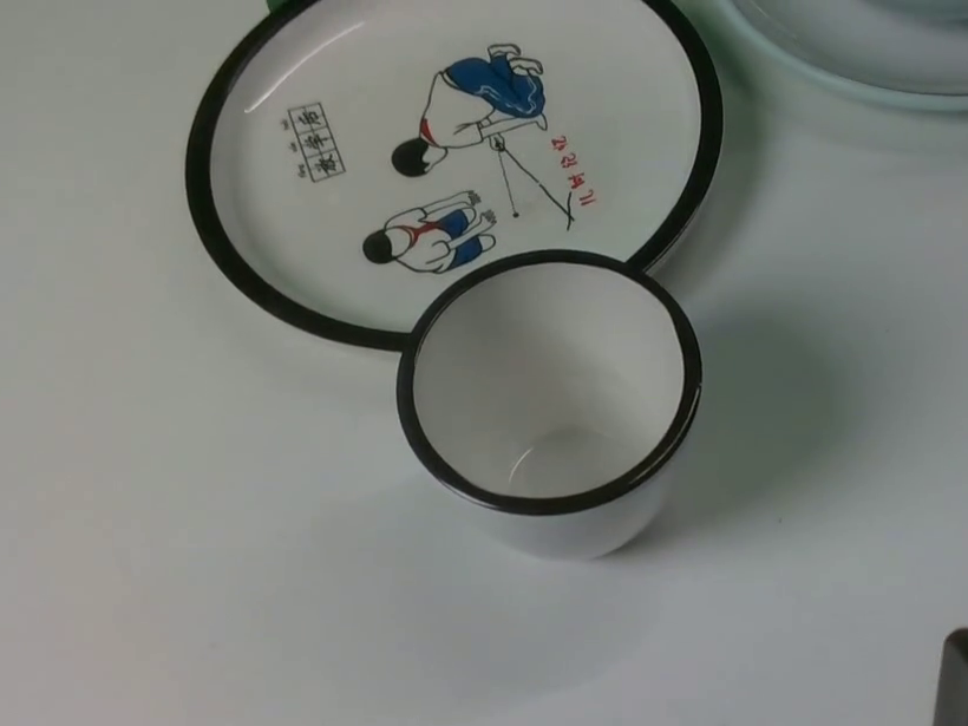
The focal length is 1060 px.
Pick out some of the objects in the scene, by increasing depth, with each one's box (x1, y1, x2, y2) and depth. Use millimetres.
white cup: [397, 250, 702, 560]; 322 mm
white plate: [185, 0, 722, 349]; 394 mm

